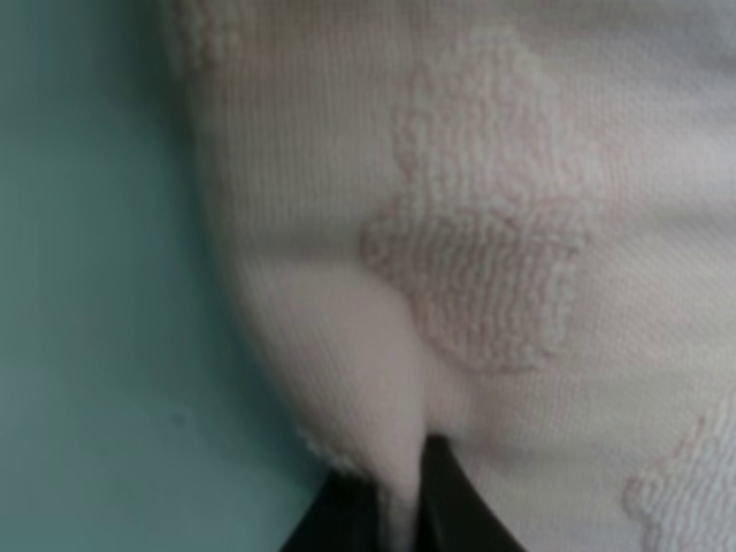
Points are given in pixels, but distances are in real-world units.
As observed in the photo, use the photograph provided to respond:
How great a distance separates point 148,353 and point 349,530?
0.045 m

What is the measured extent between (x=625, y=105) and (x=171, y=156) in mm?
64

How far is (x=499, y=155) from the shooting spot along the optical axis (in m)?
0.096

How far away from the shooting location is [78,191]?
0.336 ft

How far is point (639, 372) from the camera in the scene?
0.107 metres

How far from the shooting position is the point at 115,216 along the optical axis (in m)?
0.104

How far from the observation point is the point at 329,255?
0.100 meters

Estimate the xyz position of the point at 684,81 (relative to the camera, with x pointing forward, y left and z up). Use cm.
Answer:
(9.6, -4.3, 2.7)

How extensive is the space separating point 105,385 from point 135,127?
1.59 inches

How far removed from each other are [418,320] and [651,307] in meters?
0.034

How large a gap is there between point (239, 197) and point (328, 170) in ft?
0.043

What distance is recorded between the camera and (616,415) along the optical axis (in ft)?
0.356

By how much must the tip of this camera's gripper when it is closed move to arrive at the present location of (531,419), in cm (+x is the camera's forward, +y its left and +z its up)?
(-1.3, -2.2, 0.8)

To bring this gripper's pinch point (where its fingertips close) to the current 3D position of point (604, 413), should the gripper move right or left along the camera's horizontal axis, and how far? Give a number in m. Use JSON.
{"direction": "right", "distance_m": 0.033}

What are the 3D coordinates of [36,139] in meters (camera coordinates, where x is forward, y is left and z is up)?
(0.100, 0.047, 0.020)

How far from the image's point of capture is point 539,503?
0.374 ft

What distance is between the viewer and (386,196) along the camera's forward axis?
9.7cm

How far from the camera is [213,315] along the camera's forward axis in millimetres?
109

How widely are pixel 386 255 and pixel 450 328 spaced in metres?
0.015

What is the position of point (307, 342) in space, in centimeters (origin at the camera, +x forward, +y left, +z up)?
(9.9, 0.9, -0.9)

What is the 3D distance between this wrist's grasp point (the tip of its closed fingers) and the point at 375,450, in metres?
0.022
